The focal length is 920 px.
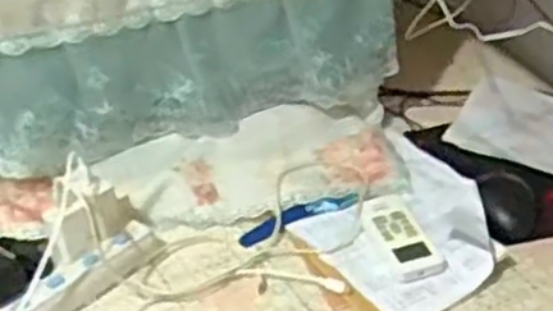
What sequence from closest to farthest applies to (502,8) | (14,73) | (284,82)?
(502,8) → (14,73) → (284,82)

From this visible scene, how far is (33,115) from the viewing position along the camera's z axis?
104.6 cm

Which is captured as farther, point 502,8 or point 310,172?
point 310,172

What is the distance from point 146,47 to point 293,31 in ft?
0.552

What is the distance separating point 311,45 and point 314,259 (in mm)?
272

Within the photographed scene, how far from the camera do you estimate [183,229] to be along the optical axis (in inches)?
41.36

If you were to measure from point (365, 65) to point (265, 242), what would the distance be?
268 millimetres

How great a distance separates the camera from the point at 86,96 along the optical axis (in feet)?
3.515

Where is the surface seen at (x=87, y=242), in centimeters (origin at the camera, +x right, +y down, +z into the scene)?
(-19.6, 9.2, 99.6)

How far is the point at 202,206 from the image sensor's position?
106.0cm

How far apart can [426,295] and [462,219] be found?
116 mm

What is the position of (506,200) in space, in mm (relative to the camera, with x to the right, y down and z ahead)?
(261, 50, 1028)

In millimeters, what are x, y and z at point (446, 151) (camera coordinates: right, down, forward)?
(213, -6, 1153)

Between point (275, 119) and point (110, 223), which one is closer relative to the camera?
point (110, 223)

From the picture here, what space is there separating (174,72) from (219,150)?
102 millimetres

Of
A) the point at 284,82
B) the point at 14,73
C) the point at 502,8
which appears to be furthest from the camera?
the point at 284,82

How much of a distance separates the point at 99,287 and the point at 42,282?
0.176 feet

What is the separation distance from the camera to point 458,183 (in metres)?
1.054

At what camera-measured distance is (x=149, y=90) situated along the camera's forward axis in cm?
110.4

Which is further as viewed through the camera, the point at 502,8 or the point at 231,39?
the point at 231,39

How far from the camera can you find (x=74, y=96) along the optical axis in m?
1.064

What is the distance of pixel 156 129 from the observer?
1.130 m

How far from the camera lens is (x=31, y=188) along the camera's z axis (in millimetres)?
1077
